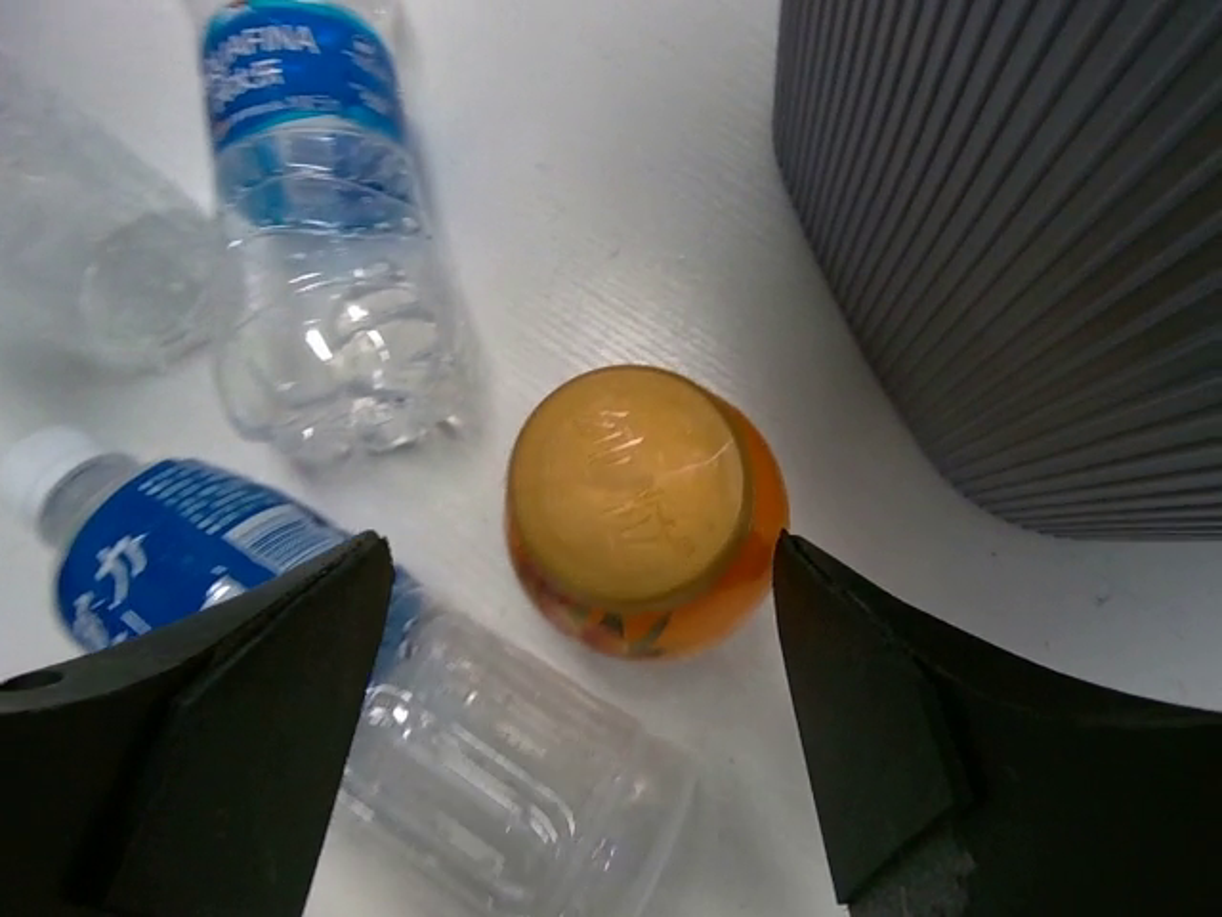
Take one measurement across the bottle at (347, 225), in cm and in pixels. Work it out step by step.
True size ≈ 5.7 cm
Opposite edges: (226, 235), (426, 219)
Size in pixels = √((426 - 226)² + (235 - 219)²) = 201 px
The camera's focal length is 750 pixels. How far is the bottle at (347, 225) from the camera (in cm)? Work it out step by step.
Depth = focal length · true size / size in pixels = 750 · 5.7 / 201 = 21.3 cm
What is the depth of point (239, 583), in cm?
17.7
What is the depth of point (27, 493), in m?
0.205
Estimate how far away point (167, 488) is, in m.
0.190
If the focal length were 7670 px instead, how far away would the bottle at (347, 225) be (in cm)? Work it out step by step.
Depth = focal length · true size / size in pixels = 7670 · 5.7 / 201 = 217.5 cm
